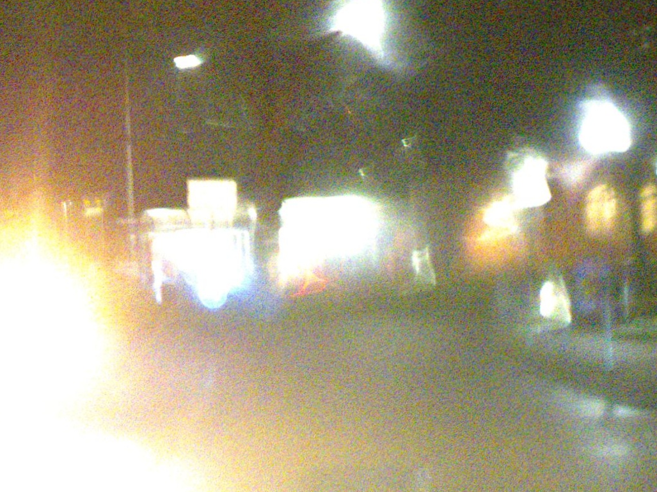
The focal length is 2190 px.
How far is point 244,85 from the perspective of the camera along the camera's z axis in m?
46.9

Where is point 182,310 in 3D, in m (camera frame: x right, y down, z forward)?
(-3.11, 1.37, 46.69)

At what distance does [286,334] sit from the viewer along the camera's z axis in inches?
1839

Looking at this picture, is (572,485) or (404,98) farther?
(404,98)

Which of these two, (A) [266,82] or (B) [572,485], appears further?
(A) [266,82]

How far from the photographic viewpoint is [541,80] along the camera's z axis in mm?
37628

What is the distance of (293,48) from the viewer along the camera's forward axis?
46749mm

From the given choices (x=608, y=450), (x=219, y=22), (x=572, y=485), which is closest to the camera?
(x=572, y=485)

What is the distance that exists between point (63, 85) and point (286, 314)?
8.40 meters

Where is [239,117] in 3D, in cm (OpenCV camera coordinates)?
(-190, -271, 4671)

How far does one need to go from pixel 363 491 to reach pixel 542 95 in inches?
980

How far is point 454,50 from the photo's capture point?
156 feet

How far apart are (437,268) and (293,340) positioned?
464 inches

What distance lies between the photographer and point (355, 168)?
46.6 meters

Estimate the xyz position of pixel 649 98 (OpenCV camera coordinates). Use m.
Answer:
(4.41, -2.02, 30.33)

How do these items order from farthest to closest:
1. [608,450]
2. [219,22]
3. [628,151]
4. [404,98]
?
[404,98], [219,22], [628,151], [608,450]

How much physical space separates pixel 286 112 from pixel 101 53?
4.83 m

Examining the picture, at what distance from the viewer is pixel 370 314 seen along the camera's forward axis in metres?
46.6

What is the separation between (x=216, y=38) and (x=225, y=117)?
15.1 feet

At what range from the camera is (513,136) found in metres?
37.8

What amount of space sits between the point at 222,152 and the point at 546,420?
29.3 m

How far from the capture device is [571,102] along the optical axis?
37.6 meters
